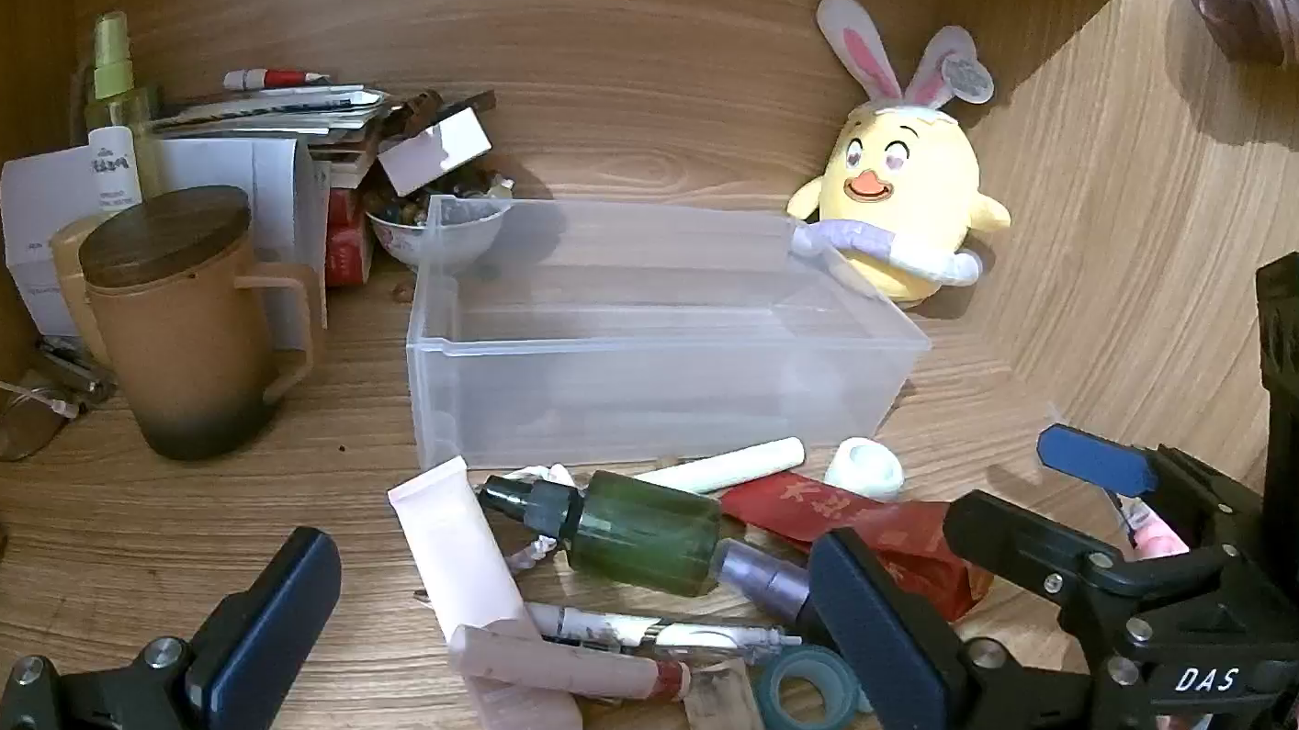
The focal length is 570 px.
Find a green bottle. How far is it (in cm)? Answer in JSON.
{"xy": [628, 531], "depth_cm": 19.9}
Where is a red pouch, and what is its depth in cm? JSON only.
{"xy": [802, 510], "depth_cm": 23.6}
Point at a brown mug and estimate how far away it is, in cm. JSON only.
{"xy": [174, 277], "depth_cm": 18.3}
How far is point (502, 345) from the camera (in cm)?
21.6
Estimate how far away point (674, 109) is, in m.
0.442
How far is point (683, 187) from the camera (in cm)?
48.7
